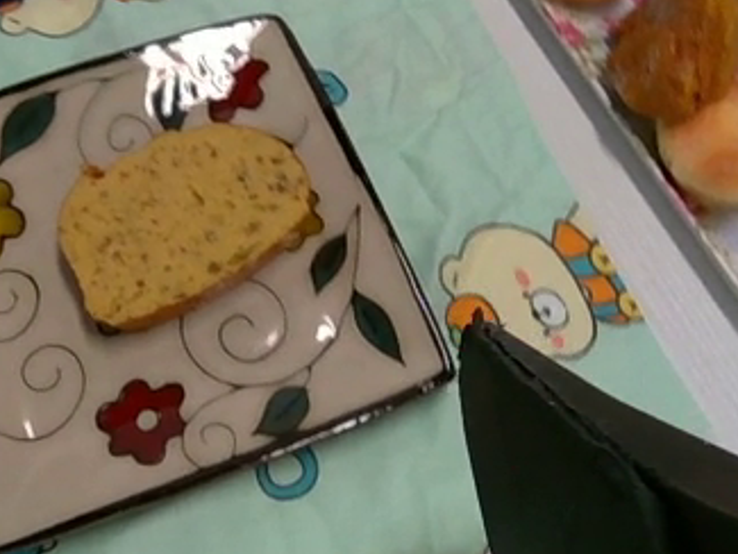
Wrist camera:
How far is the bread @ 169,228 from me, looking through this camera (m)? 0.387 m.
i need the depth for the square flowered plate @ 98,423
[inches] 14.7 in.
